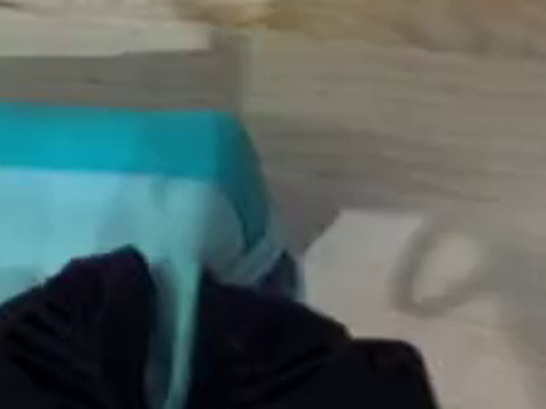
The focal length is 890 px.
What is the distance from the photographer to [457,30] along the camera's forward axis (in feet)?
0.866

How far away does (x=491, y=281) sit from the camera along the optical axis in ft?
0.985

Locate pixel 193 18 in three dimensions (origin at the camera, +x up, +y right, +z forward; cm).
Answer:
(5.7, -2.4, 27.1)

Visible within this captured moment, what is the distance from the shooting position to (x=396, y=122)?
0.279 m

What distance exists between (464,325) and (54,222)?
152 millimetres

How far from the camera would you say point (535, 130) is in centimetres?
27.5

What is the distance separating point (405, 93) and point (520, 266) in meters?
0.069

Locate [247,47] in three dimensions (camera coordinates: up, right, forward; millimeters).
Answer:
(48, -8, 273)

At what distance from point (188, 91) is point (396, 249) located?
85 millimetres

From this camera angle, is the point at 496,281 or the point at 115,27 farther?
the point at 496,281

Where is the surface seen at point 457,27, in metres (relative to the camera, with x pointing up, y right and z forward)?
(0.050, 0.051, 0.263)

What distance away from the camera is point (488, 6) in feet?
0.852

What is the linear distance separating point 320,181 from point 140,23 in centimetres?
7.6

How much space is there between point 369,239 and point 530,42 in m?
0.079

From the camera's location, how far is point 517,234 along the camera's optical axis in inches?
11.49

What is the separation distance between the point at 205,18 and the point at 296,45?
28 millimetres

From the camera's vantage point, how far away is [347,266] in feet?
1.001

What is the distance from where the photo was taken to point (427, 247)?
0.298 meters

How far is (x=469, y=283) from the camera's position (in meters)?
0.302
